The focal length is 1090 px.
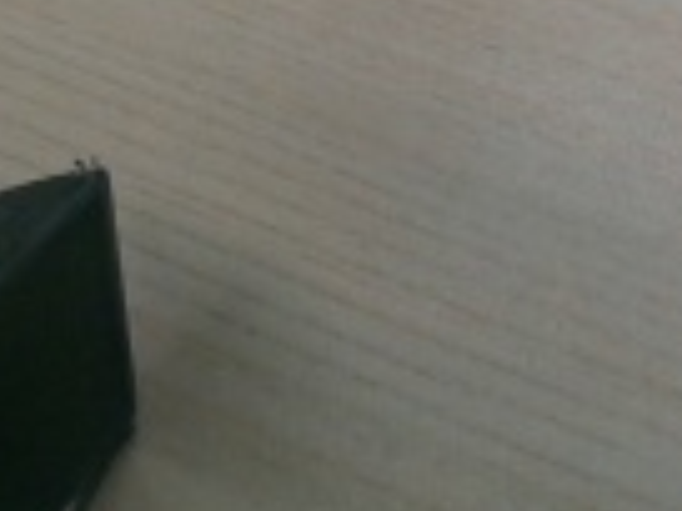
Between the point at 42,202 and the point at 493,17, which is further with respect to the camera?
the point at 493,17

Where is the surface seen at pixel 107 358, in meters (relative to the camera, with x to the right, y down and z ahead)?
(-0.016, 0.007, 0.083)

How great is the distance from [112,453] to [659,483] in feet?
0.155

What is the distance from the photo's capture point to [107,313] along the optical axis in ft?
0.270

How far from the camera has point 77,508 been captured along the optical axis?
10.2 centimetres

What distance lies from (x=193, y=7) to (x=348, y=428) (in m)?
0.050

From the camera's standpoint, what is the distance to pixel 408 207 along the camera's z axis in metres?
0.109

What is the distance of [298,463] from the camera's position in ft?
0.333

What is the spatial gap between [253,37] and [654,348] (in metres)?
0.054

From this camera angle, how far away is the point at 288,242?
4.33 inches

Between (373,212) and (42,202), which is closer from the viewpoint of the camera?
(42,202)

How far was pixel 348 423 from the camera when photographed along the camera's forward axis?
102mm

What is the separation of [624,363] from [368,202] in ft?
0.098

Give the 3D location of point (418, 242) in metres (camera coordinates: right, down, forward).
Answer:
(0.008, -0.001, 0.108)

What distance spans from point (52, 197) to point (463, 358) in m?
0.041

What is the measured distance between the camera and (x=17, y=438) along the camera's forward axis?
74 millimetres

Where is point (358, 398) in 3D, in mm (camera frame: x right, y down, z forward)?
(2, 13, 103)

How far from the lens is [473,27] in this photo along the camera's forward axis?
0.380 ft

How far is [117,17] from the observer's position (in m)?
0.123

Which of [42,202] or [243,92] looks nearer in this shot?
[42,202]

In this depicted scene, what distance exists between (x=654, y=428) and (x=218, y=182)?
49 mm
